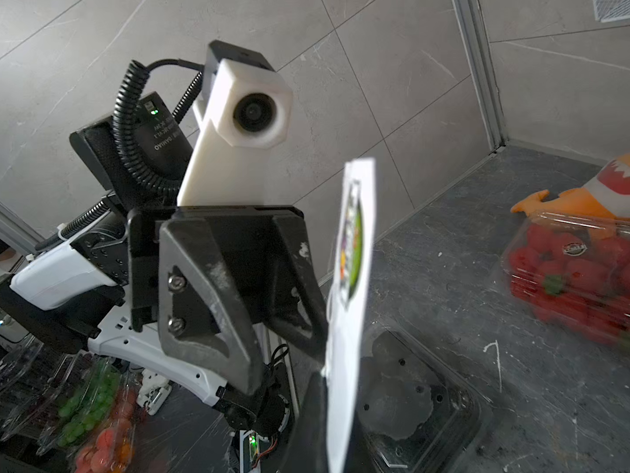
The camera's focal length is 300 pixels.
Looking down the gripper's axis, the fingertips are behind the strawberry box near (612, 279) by 9.3 in.
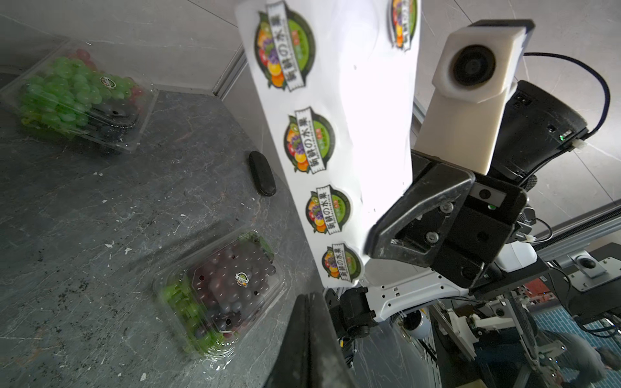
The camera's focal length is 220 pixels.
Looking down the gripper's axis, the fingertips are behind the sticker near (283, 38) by 0.5 in.
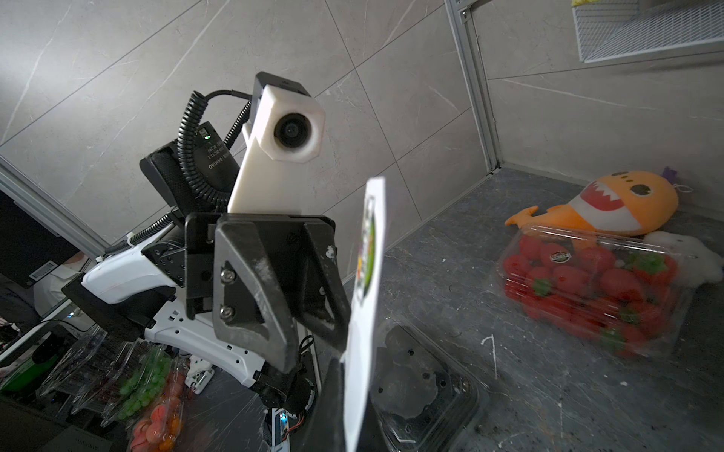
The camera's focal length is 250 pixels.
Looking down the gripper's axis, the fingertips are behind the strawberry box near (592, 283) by 9.1 in.
